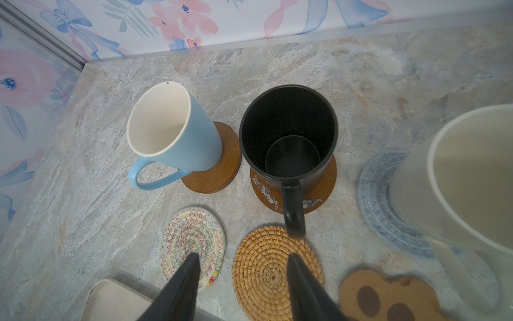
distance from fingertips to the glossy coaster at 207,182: 7.2 in.
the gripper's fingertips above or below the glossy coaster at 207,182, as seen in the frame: Below.
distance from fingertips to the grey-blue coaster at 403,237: 7.5 in.
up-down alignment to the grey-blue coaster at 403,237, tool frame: 2.4 in down.
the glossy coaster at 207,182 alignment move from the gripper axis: 2.0 in left / 2.4 in down.
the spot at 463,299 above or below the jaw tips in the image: Below.
